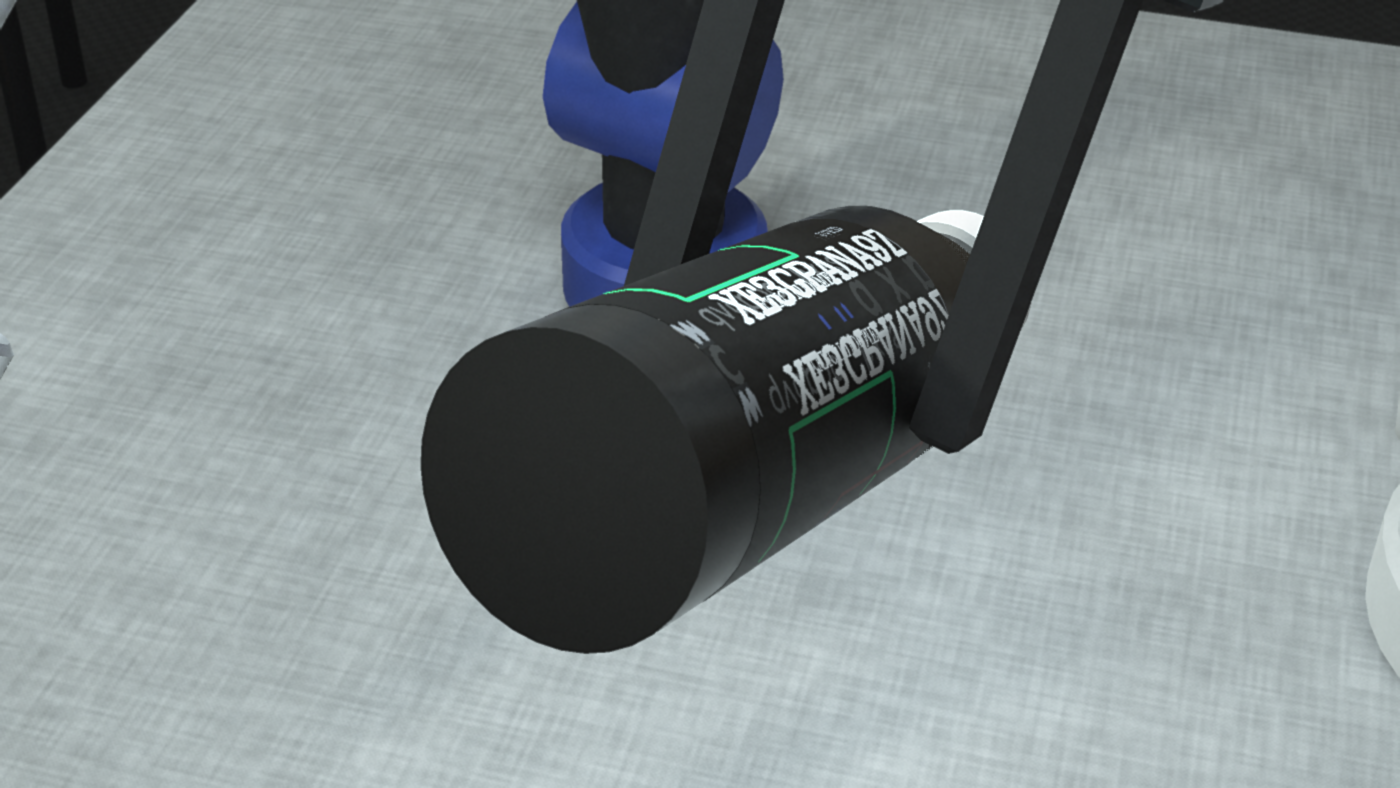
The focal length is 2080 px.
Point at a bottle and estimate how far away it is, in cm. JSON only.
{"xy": [687, 422], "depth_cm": 27.3}
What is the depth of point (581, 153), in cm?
91.5
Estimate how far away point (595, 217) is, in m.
0.814
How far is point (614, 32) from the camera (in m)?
0.725
